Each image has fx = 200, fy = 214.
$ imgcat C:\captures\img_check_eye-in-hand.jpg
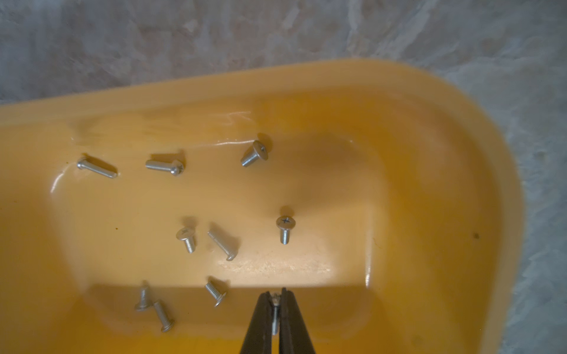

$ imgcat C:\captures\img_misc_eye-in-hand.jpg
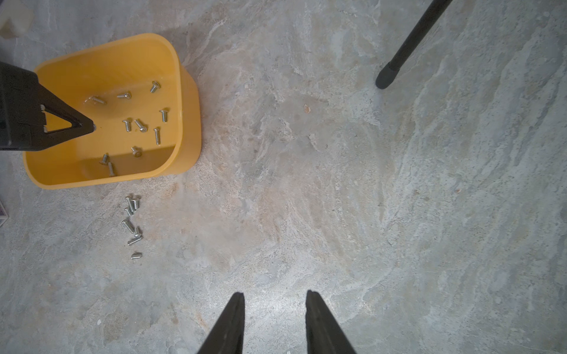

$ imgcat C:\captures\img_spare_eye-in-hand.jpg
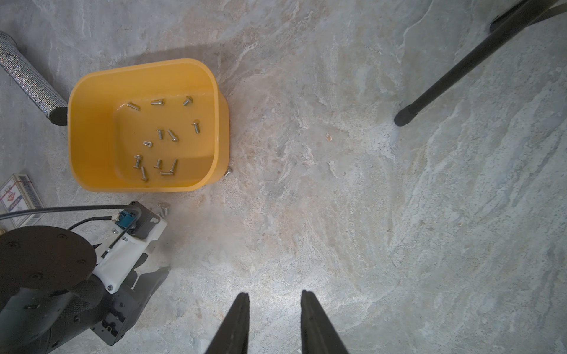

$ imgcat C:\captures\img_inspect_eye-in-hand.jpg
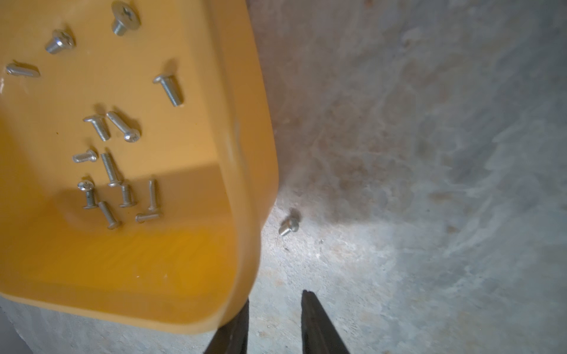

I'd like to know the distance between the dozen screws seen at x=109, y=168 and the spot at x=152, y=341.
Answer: Around 21.0 centimeters
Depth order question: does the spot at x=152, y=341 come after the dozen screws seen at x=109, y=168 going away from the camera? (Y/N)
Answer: Y
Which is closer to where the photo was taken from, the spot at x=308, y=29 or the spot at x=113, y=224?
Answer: The spot at x=308, y=29
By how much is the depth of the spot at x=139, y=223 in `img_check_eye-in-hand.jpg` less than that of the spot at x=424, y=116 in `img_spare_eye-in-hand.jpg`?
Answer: 12.8 centimeters
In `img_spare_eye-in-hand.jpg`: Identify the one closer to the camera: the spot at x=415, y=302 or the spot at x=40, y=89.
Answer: The spot at x=415, y=302
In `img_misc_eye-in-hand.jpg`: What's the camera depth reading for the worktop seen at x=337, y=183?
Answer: Around 25.9 centimeters
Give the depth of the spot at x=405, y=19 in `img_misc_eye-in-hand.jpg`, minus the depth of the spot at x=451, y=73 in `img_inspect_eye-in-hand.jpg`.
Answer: 16.9 centimeters
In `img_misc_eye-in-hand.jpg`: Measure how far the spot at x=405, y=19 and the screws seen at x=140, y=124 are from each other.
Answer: Around 39.3 centimeters
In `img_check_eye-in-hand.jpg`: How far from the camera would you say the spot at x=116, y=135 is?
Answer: Around 12.3 centimeters
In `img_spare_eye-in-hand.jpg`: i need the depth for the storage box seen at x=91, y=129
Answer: Around 33.2 centimeters
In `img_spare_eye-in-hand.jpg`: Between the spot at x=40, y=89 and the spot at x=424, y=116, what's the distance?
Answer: Around 63.7 centimeters
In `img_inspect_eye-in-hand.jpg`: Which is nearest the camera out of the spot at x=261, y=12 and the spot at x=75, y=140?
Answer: The spot at x=261, y=12
